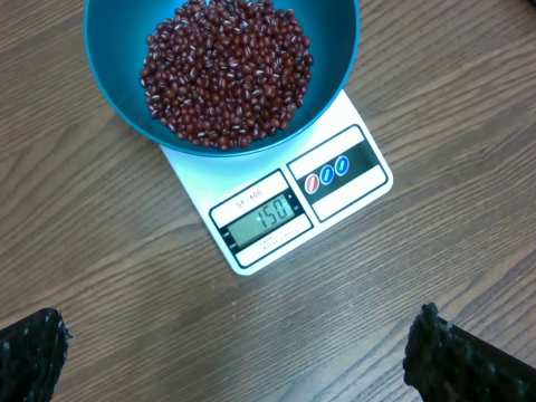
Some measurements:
How far do you have to raise or lower the gripper, in its own frame, to point straight at the blue bowl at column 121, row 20? A rough figure will do. -> You need 8 cm up.
Along the gripper's forward direction, how far do the fingertips have left to the white scale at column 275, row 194? A rough figure will do. -> Approximately 19 cm.
The white scale: left or right of the hand? -> Right, as far as I can tell.
Relative to the gripper, how far over to the left or right is the blue bowl? A rough figure will do. -> Approximately 8 cm to the left.
Is the blue bowl beyond where the jaws end up after a 11 cm advance along their pointing direction? True or false? -> true
